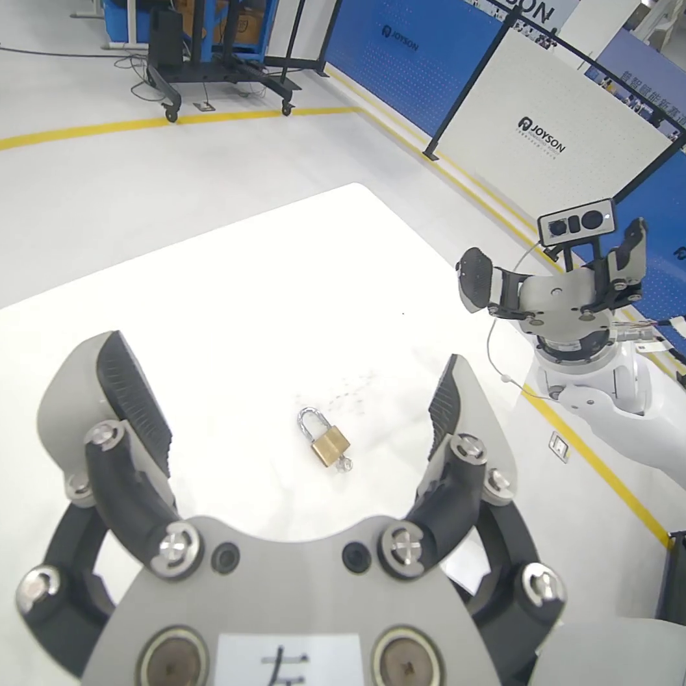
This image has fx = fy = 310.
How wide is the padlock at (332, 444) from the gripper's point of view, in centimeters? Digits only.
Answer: 4.3
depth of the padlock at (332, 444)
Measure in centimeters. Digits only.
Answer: 40.0
